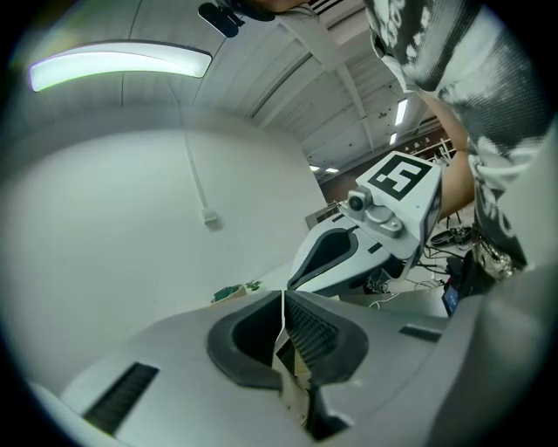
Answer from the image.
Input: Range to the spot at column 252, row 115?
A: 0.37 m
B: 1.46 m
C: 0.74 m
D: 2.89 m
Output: B
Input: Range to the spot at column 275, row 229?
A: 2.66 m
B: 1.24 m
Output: B
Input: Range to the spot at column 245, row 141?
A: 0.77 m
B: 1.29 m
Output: B
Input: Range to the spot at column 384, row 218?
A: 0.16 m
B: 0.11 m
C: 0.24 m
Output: B
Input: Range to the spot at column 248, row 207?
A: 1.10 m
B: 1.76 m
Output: A
